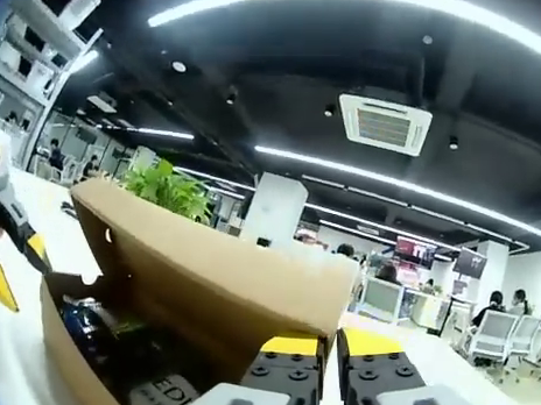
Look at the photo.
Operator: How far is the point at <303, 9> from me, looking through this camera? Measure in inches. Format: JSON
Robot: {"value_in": 64.5}
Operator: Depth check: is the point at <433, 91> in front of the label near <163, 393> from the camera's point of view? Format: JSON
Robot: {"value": false}
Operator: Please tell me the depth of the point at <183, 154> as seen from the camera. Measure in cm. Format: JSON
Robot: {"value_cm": 576.0}
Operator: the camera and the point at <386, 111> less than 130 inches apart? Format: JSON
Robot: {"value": true}
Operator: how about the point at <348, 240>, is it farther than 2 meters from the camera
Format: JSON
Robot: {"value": true}
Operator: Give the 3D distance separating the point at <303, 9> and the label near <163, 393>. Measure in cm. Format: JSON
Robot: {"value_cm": 238.0}
